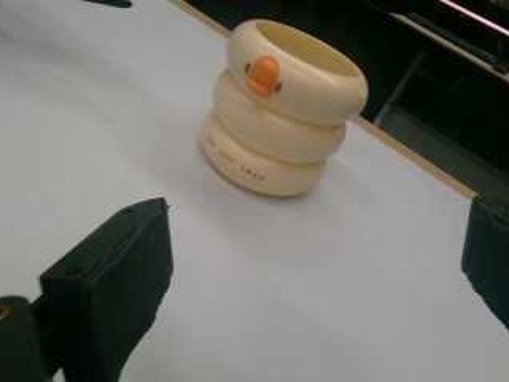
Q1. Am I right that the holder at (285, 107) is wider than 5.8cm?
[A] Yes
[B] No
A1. [A]

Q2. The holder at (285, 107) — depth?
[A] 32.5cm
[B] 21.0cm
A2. [B]

